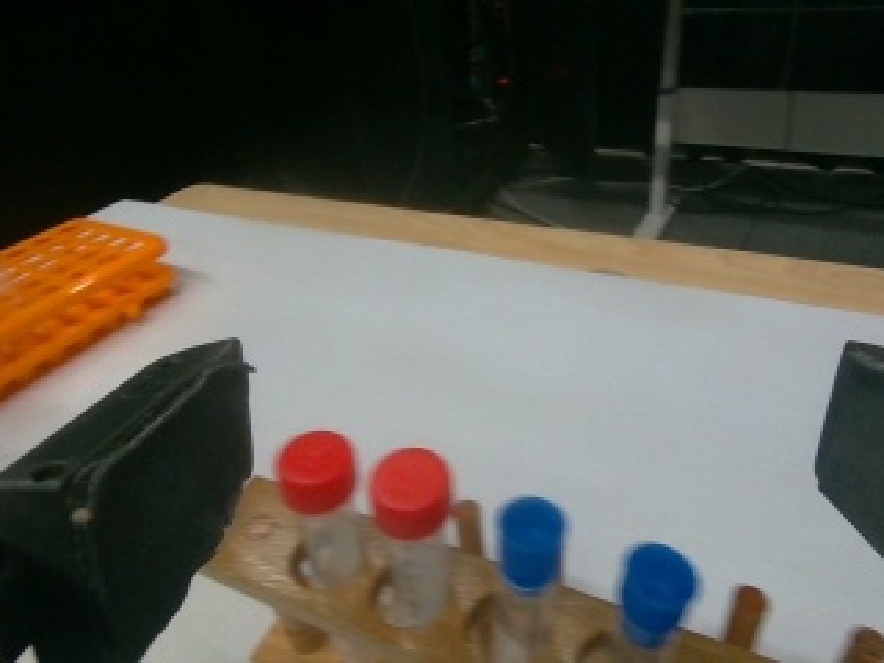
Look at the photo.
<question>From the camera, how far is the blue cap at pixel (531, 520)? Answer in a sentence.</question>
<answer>The z-distance from the camera to the blue cap at pixel (531, 520) is 0.139 m.</answer>
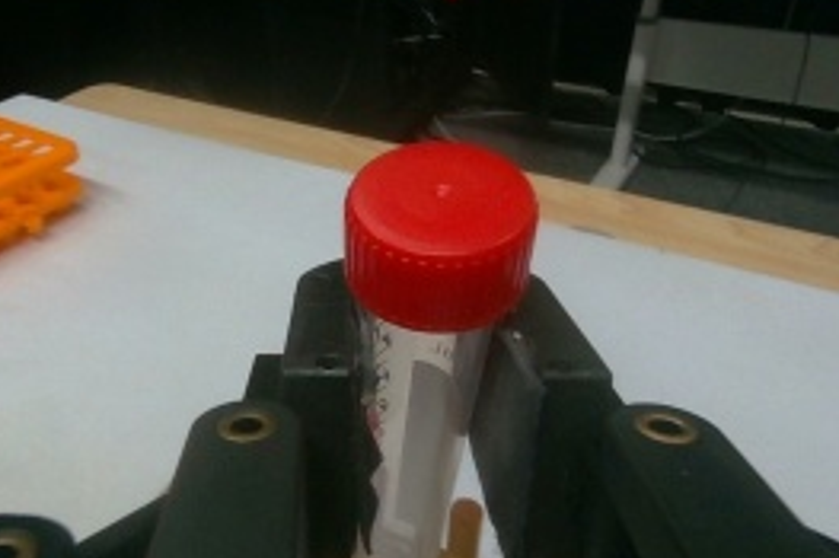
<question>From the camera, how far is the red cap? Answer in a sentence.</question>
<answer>The z-distance from the camera to the red cap is 0.071 m.</answer>
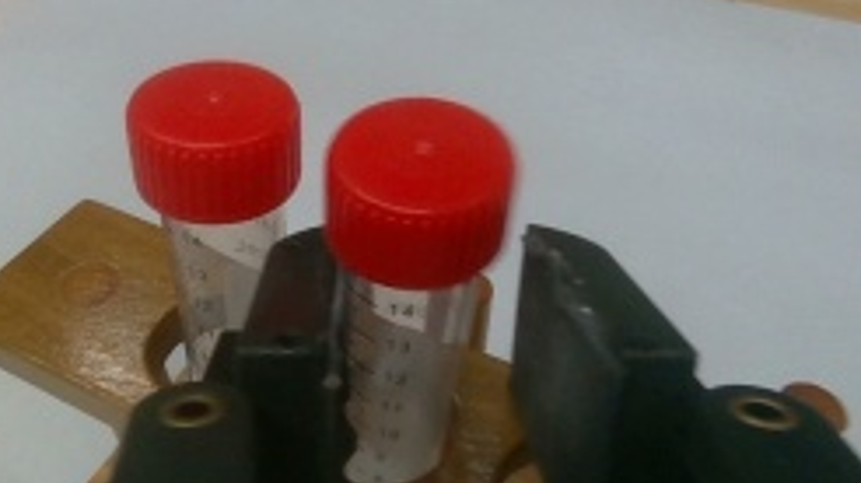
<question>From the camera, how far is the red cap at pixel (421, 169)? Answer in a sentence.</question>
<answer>The z-distance from the camera to the red cap at pixel (421, 169) is 0.069 m.</answer>
